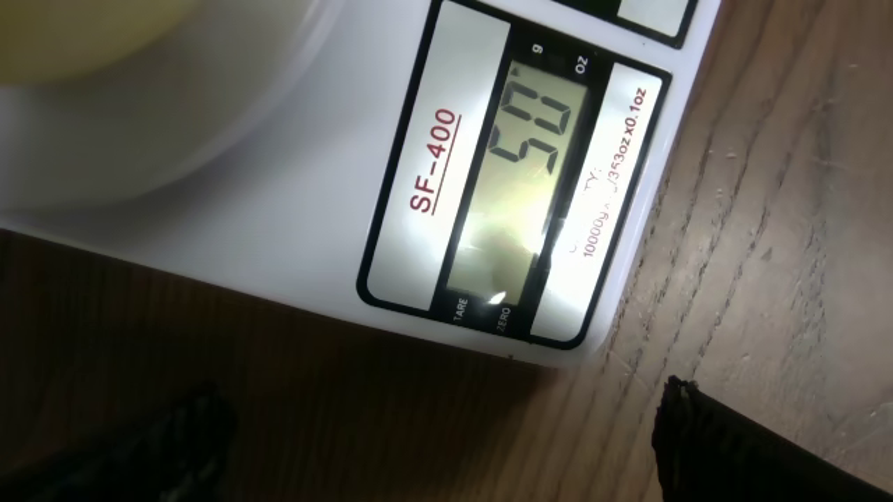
The pale-yellow bowl at 66,36, when compared with the white scale at 426,207 in the photo, sits on the left.
With respect to the pale-yellow bowl at 66,36, the display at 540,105 is positioned to the right in the frame.
For the white scale at 426,207 versus the pale-yellow bowl at 66,36 in the camera frame, the vertical direction is down.
Looking at the image, the display is positioned relative to the white scale at 426,207 in this vertical direction: up.
